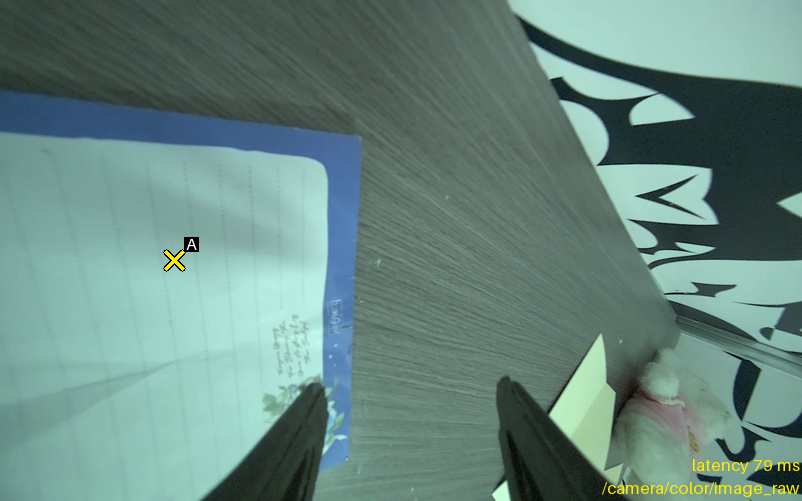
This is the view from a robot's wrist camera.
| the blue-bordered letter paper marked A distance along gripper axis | 1.9 cm. |
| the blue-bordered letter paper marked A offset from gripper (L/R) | Left: 7.9 cm. |
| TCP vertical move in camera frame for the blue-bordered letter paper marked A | Up. |
